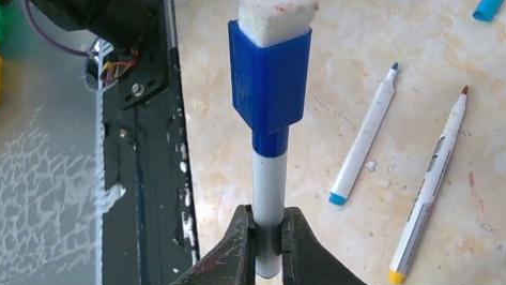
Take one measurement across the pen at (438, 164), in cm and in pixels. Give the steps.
True span ≈ 13.5 cm
Edges: (393, 284), (467, 88)
Span in pixels = √((467 − 393)² + (284 − 88)²) = 210 px
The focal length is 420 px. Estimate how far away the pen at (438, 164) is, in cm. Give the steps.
Depth = focal length × true span / span in pixels = 420 × 13.5 / 210 = 27.0 cm
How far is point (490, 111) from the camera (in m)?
0.265
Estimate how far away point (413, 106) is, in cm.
29.4
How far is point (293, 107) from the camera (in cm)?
9.7
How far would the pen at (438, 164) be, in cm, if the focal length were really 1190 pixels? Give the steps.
Depth = focal length × true span / span in pixels = 1190 × 13.5 / 210 = 76.5 cm
